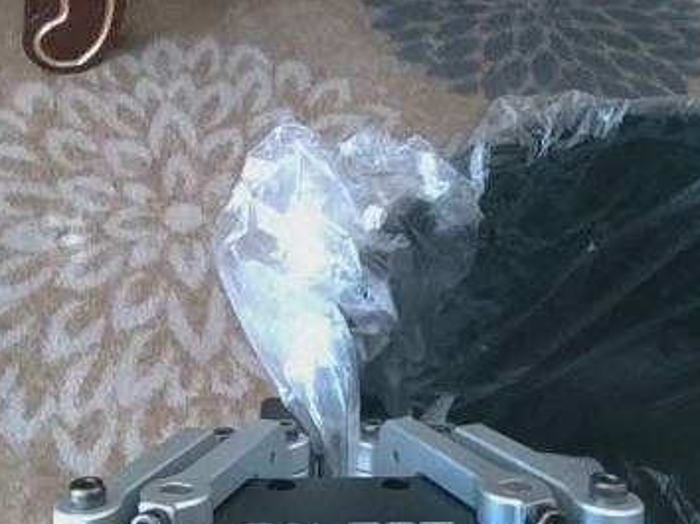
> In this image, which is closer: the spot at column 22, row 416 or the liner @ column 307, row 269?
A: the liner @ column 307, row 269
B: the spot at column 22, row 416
A
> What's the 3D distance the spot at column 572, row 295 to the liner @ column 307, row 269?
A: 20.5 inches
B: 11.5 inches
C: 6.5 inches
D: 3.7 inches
D
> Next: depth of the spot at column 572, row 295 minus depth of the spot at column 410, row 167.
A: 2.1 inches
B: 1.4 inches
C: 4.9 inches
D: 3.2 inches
B
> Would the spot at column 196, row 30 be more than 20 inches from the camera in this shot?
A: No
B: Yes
B
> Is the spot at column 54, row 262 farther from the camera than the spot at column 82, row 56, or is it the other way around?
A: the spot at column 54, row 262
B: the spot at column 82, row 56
B
